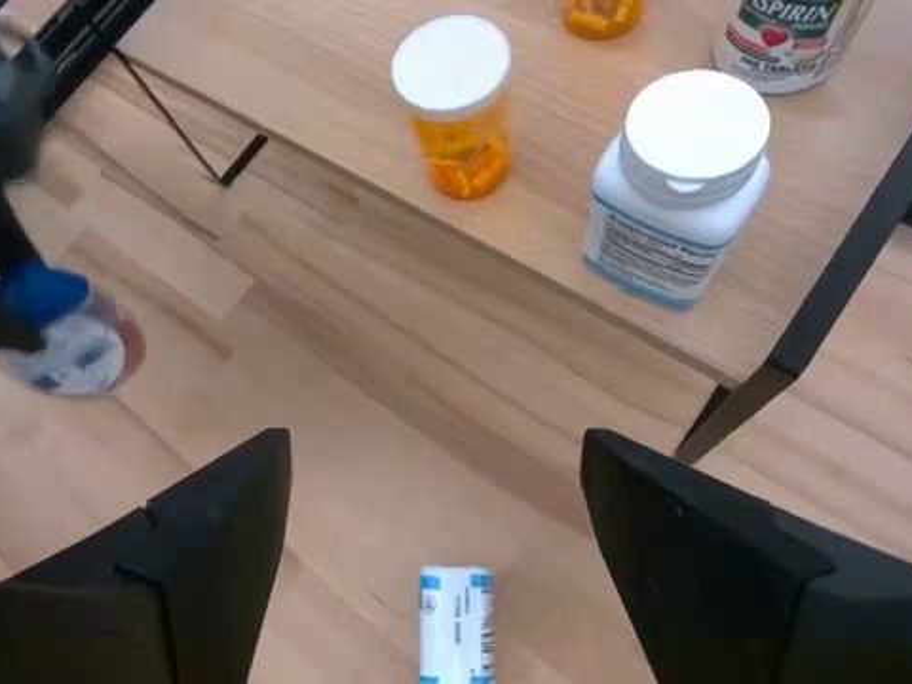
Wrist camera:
Which way to the white bottle @ x=683, y=170 from the tool tip, left or right? I'm going with right.
Which way to the white cap @ x=451, y=69 from the tool tip, left or right? I'm going with right.
The white cap @ x=451, y=69: how far in front of the fingers, along the direction the hand points (m)? Still 0.16 meters.
By how much should the gripper move forward to bring its tips level with the white bottle @ x=683, y=170 (m)? Approx. 0.09 meters.
Which direction, up or down in its own view, must the hand go to point right at the white cap @ x=451, y=69? The answer is up.
